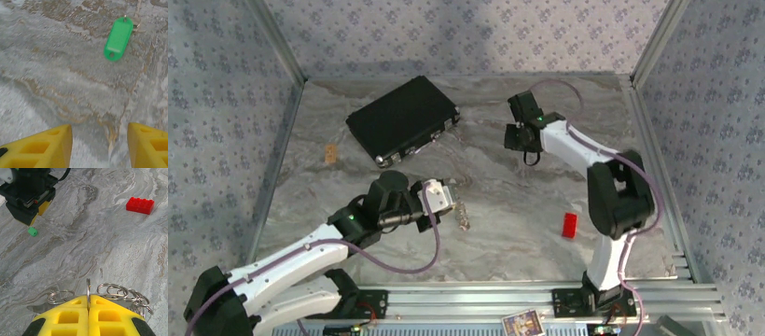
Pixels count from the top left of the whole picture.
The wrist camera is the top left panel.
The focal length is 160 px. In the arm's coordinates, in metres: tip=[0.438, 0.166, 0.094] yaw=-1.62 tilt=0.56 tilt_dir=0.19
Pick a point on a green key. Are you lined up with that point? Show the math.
Green key: pixel (118, 39)
Spot straight below the gripper: (110, 111)
Offset right in the picture ≈ 0.011 m
Offset up in the picture ≈ 0.077 m
Picture right, in the arm's axes = (cos(yaw), sin(yaw)) = (cos(-1.62), sin(-1.62)) = (-0.049, -0.999)
Picture up, in the arm's axes = (-sin(yaw), cos(yaw)) = (0.999, -0.049)
Move = offset right × picture right + offset up × picture up = 0.011 × (-0.049, -0.999) + 0.077 × (0.999, -0.049) = (0.076, -0.015) m
Target = tip + move = (0.438, 0.166) + (0.076, -0.015) = (0.514, 0.151) m
Distance to move = √(0.076² + (-0.015)²) = 0.077 m
Lined up (within 0.02 m)? 0.077 ≥ 0.02, so no
